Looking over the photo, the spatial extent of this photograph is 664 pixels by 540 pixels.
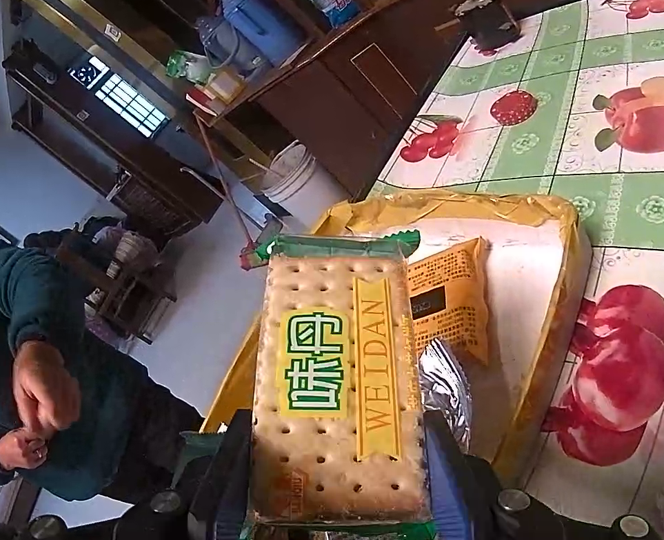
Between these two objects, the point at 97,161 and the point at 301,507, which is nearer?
the point at 301,507

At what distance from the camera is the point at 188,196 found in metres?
3.653

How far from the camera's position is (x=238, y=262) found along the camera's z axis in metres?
2.623

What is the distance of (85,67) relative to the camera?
3.710 metres

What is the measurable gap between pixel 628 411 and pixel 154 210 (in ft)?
13.926

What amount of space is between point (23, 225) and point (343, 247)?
16.496ft

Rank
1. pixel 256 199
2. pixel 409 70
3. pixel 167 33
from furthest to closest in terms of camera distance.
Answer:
pixel 256 199 > pixel 167 33 > pixel 409 70

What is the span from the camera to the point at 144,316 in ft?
10.408

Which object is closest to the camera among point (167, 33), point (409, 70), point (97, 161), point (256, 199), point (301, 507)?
point (301, 507)

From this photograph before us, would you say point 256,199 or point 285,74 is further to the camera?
point 256,199

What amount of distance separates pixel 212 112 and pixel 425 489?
78.44 inches

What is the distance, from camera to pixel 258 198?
2507 mm

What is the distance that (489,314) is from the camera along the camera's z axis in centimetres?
21.9

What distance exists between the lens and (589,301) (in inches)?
7.24

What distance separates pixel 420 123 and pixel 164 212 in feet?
12.710

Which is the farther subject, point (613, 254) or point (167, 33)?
point (167, 33)

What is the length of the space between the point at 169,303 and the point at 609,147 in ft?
10.841

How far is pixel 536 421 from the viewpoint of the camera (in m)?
0.155

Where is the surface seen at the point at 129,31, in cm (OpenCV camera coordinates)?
(-95.3, -116.4, 163.2)

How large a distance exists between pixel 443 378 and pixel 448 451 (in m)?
0.101

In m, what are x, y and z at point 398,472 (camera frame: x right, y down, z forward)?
(0.017, 0.050, 0.096)

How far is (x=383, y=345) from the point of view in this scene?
12.6cm

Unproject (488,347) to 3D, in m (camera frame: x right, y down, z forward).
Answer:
(0.081, 0.039, 0.207)
